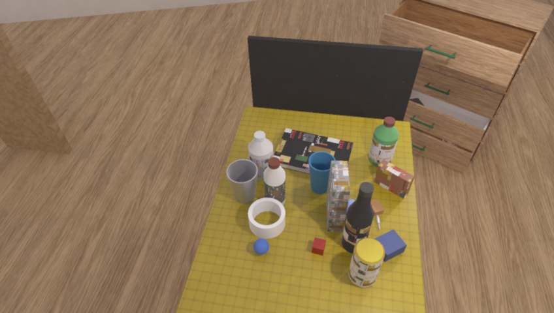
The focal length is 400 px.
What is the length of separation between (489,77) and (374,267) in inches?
41.65

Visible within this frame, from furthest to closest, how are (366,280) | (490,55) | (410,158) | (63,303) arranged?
(63,303), (490,55), (410,158), (366,280)

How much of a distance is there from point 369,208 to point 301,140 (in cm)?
41.7

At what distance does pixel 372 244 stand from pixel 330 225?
160 mm

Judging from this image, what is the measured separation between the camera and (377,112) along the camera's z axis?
149.4 cm

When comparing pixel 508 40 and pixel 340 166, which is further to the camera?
pixel 508 40

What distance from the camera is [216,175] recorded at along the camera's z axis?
80.52 inches

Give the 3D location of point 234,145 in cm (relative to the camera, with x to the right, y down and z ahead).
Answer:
(-13.5, -3.4, 126.0)

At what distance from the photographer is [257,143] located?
1077 mm

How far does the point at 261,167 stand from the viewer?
3.674 feet

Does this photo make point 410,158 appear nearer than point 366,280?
No

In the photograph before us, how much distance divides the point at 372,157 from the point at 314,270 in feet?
1.290

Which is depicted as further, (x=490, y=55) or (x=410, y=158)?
(x=490, y=55)

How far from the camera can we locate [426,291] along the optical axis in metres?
1.611

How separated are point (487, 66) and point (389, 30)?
16.02 inches

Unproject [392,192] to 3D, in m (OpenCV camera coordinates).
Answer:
(0.324, 0.100, 1.122)

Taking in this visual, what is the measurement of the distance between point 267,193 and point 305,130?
1.062 ft

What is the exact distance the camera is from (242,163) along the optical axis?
3.545ft

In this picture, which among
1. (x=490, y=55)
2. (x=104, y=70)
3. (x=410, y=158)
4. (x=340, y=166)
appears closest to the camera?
(x=340, y=166)

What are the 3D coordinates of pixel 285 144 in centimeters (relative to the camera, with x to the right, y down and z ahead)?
(2.7, -3.7, 123.3)

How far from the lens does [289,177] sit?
1169 millimetres

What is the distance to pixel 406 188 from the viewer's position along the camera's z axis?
107.5 centimetres

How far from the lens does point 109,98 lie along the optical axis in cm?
248.8
